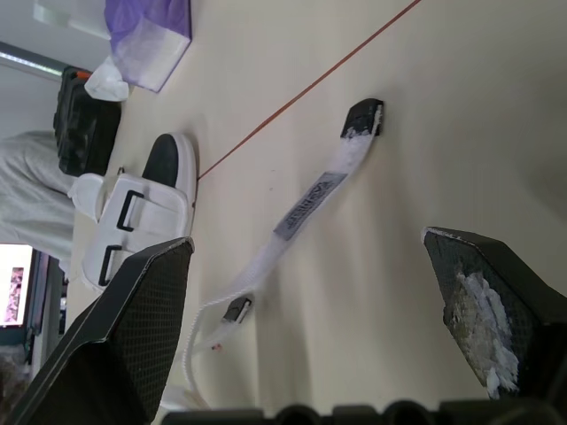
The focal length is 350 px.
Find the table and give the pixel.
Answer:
[425, 80]

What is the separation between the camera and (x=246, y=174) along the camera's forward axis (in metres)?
0.262

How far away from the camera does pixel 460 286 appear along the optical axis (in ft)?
0.268

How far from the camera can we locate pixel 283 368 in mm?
191

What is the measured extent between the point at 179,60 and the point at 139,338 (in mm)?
421

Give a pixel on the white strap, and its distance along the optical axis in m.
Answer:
(306,212), 0.180 m

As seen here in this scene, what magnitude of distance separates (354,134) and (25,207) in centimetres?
103.8

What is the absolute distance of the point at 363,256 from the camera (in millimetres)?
159

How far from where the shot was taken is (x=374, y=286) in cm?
15.1

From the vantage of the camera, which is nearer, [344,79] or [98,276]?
[344,79]

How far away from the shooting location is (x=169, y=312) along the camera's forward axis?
81 mm

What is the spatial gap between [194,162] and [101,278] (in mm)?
125

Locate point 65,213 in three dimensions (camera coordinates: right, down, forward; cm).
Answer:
(-60.5, -0.8, 93.8)

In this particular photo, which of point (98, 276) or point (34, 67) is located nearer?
point (98, 276)

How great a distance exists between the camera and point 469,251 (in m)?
0.076

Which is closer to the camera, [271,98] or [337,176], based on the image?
[337,176]

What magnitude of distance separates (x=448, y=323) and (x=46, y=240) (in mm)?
1069

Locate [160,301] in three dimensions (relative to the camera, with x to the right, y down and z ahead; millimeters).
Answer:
(-28, 19, 77)

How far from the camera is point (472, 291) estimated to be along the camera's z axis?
76mm
